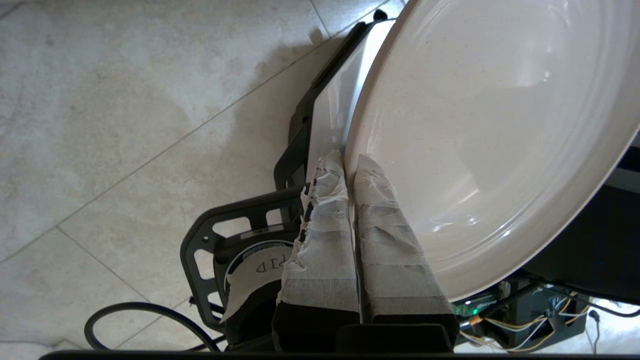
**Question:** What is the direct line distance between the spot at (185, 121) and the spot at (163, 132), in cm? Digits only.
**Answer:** 5.2

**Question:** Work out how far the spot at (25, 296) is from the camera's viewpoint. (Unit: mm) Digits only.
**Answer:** 697

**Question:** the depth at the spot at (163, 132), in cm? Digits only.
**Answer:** 68.2

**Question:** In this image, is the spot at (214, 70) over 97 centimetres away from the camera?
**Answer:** no

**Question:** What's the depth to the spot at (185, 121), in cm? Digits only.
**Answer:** 68.7

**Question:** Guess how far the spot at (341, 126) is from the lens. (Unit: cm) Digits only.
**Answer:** 52.9

